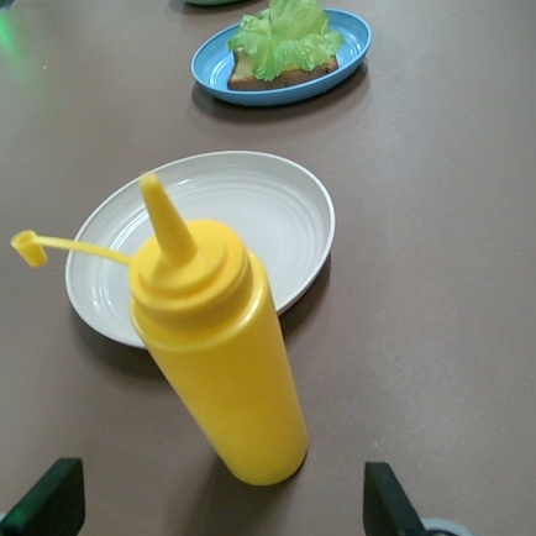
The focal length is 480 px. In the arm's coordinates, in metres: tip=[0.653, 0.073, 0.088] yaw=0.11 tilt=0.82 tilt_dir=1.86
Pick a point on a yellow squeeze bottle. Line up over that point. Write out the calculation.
Yellow squeeze bottle: at (219, 360)
Where the gripper would land: (272, 534)
Gap right in the image ≈ 0.005 m (as if seen from straight overhead; perspective puts the point's pixel left of the landing spot)
Gap up in the image ≈ 0.022 m
Image right, in the arm's axes = (cos(yaw), sin(yaw)) = (cos(0.11), sin(0.11)) = (0.994, 0.110)
Image up, in the arm's axes = (-sin(yaw), cos(yaw)) = (-0.110, 0.994)
Move = gap right × image right + gap up × image up = 0.005 × (0.994, 0.110) + 0.022 × (-0.110, 0.994) = (0.003, 0.022) m
Goal = tip + move = (0.653, 0.073) + (0.003, 0.022) = (0.656, 0.095) m
Length of the move = √(0.003² + 0.022²) = 0.022 m
Lined up already (within 0.02 m)? 0.022 ≥ 0.02, so no
